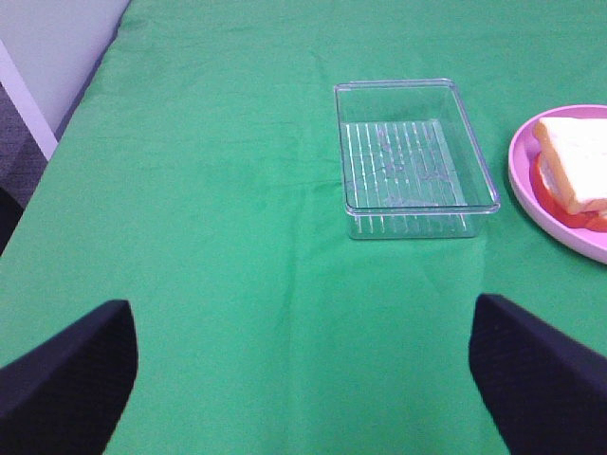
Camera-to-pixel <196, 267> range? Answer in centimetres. approximately 42.5 centimetres
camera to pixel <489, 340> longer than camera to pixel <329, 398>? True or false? false
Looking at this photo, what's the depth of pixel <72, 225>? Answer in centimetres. approximately 46.1 centimetres
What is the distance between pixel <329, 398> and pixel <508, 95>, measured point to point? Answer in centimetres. approximately 43.3 centimetres
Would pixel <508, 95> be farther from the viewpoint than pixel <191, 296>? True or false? true
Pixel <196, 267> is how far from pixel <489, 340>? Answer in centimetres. approximately 34.5 centimetres
